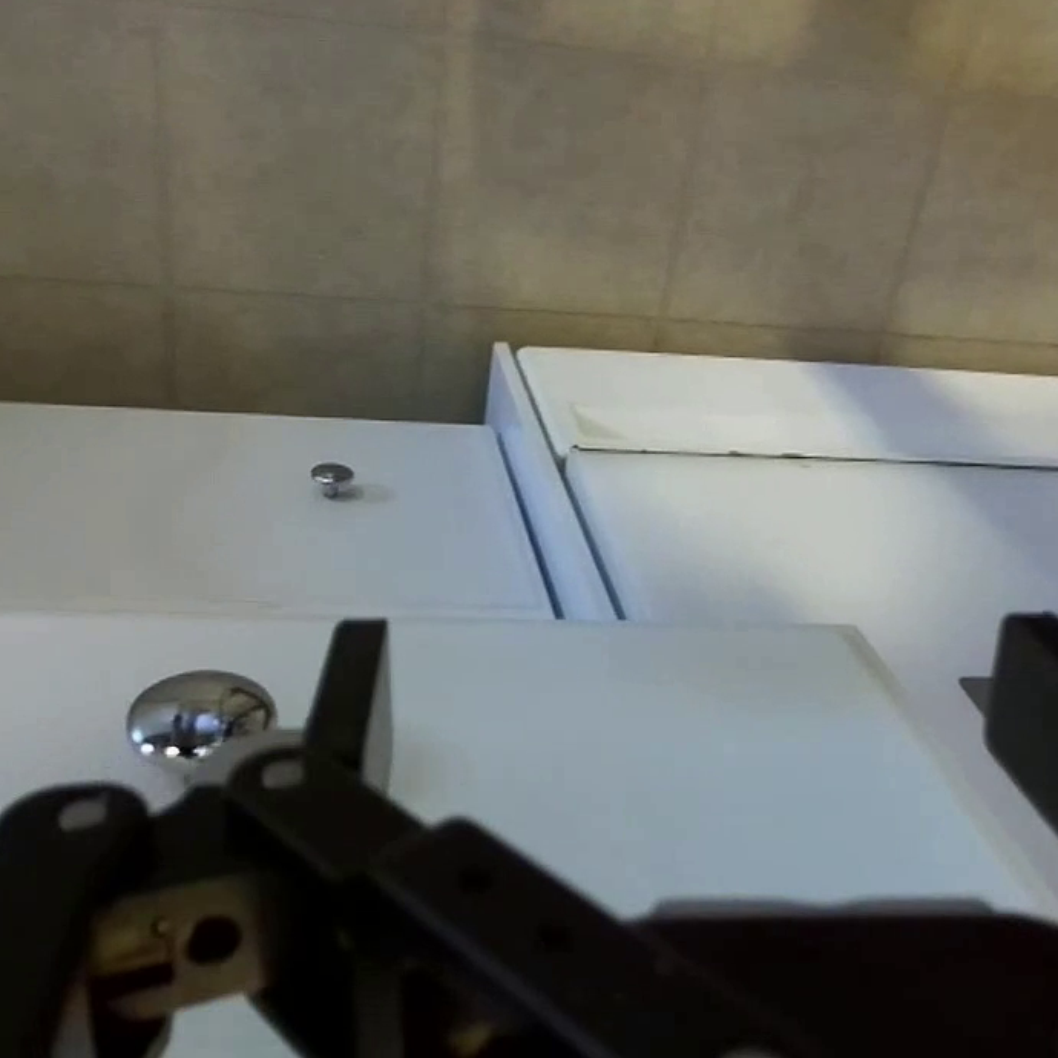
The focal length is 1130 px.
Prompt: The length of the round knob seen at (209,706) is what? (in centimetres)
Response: About 2.9 centimetres.

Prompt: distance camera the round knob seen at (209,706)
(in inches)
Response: The depth is 9.3 inches.

